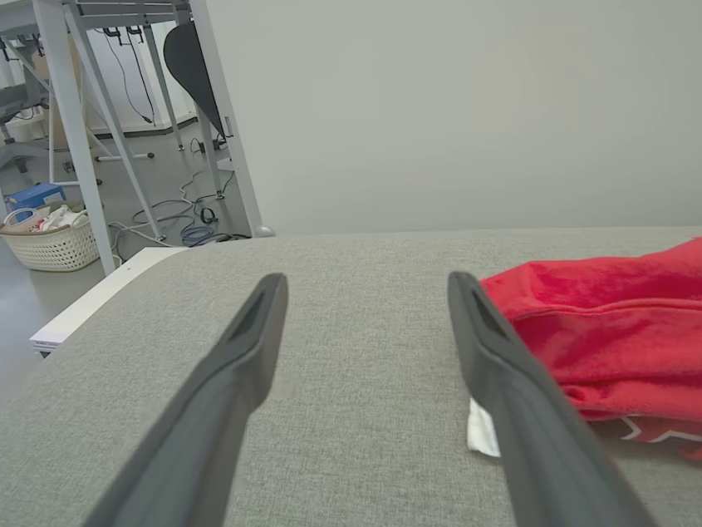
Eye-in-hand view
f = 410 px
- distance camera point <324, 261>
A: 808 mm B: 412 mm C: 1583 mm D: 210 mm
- B: 412 mm
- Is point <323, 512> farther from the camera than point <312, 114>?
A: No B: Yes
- A: No
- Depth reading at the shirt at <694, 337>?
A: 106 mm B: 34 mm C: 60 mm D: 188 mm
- D: 188 mm
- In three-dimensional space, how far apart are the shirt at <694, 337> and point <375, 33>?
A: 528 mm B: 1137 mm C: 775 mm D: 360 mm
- A: 528 mm
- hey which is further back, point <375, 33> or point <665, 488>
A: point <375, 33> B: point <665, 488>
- A: point <375, 33>
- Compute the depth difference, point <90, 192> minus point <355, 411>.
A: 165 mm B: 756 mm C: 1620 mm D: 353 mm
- B: 756 mm
